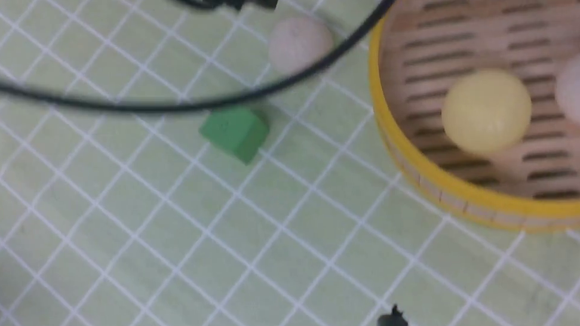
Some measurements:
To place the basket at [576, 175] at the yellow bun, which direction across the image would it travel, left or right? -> Left
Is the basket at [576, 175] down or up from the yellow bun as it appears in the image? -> Down
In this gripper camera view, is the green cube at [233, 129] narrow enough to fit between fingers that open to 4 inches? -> Yes
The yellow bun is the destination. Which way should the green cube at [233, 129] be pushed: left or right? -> Right
